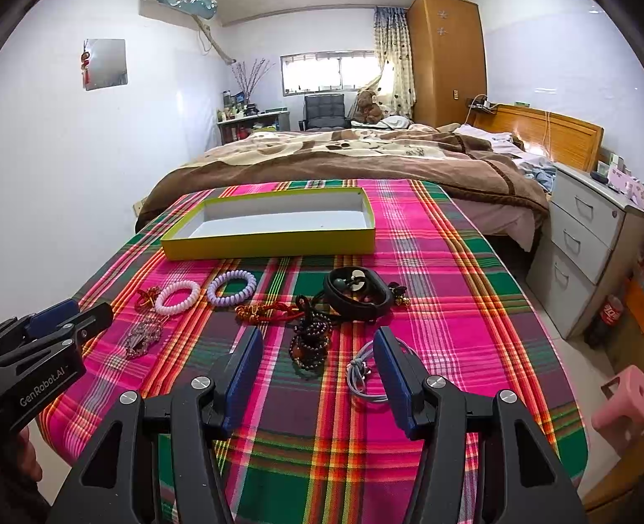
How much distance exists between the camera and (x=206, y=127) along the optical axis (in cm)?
220.2

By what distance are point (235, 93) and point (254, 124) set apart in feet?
1.949

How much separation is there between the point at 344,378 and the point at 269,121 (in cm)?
296.2

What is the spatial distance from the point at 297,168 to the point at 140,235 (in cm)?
62.2

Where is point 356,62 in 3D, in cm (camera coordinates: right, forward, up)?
(42.2, 235.2, 235.2)

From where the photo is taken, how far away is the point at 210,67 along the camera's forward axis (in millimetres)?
2037

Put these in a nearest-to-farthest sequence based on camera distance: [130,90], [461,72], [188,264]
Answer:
[188,264] → [130,90] → [461,72]

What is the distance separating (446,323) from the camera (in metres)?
0.200

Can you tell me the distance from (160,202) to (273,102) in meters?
2.456

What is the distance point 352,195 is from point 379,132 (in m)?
1.273

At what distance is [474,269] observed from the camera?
0.842ft

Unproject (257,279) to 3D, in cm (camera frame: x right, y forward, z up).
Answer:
(-6.8, 26.8, -1.9)

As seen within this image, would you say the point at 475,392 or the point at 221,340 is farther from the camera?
the point at 221,340

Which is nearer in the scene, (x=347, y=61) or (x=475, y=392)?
(x=475, y=392)

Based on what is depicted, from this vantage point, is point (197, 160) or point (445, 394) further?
point (197, 160)

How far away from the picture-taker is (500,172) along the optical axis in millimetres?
814

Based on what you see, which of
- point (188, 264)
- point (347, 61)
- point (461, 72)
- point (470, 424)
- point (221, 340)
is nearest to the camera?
point (470, 424)

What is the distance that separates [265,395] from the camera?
15.6cm

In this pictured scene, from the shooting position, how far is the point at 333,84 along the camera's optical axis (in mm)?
2545

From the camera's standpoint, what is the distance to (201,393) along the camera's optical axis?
0.067 metres

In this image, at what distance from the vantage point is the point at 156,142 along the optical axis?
1.544 metres

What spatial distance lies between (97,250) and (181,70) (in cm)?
176.0

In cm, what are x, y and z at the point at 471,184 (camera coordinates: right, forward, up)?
(52.8, 76.6, 27.5)
